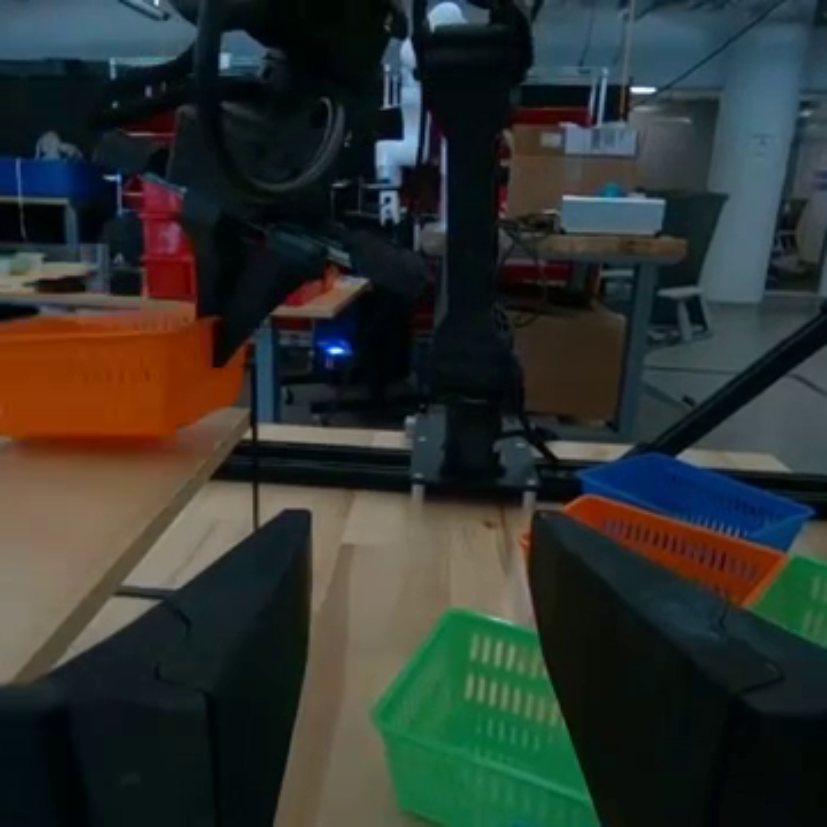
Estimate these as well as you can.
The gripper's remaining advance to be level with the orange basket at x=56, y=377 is 10.8in.
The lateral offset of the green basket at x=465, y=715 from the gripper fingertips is 1.9in to the right.
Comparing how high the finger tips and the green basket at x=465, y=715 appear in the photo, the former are higher.
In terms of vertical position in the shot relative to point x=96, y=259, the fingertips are further down.
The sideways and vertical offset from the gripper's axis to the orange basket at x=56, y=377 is 6.8in to the left and 2.2in down.
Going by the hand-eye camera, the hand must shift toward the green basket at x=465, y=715 down.
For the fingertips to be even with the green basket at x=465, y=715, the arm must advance 9.9in.
